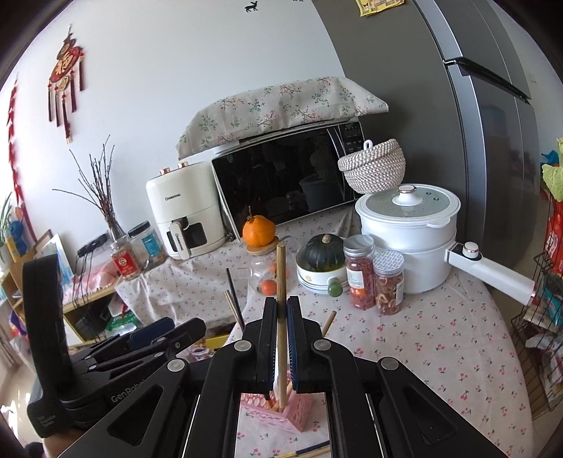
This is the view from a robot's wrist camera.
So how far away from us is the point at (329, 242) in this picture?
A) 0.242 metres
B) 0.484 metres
B) 0.484 metres
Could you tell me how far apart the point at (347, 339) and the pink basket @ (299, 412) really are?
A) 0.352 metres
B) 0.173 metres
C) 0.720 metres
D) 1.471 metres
B) 0.173 metres
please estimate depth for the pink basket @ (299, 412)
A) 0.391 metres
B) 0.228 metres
B) 0.228 metres
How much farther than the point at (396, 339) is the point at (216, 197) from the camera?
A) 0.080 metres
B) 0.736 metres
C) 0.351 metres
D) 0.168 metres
C) 0.351 metres
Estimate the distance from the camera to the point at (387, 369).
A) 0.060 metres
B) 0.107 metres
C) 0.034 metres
A) 0.060 metres
